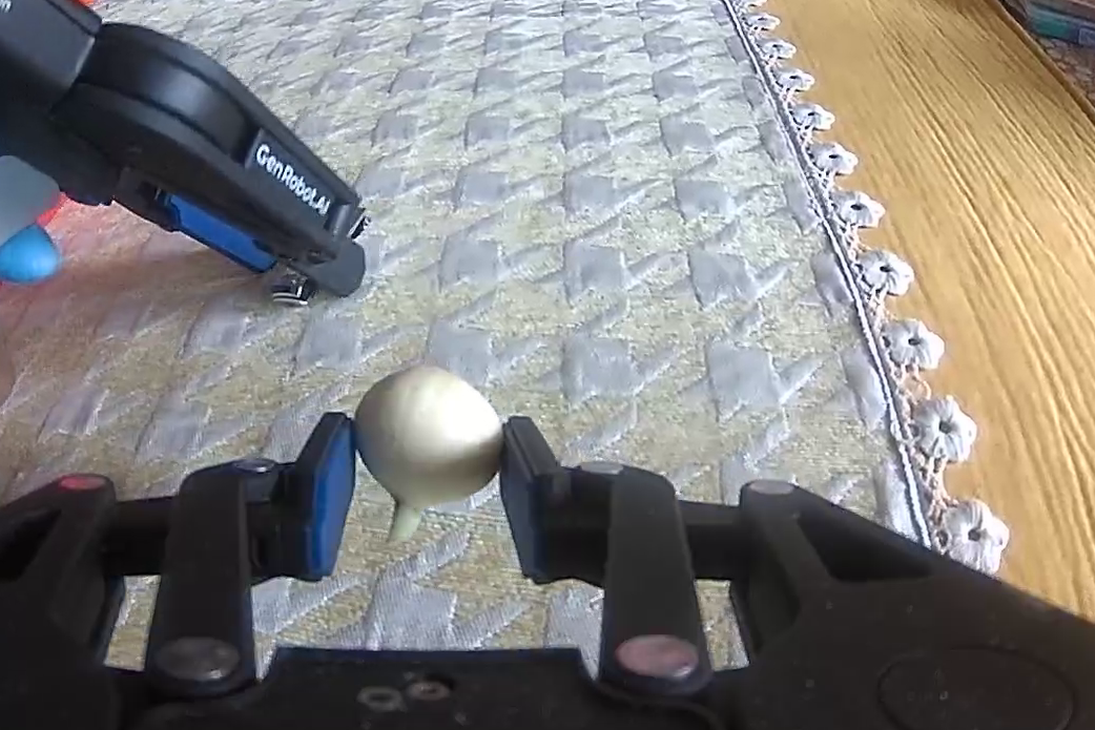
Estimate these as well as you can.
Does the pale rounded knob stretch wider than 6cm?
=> Nope.
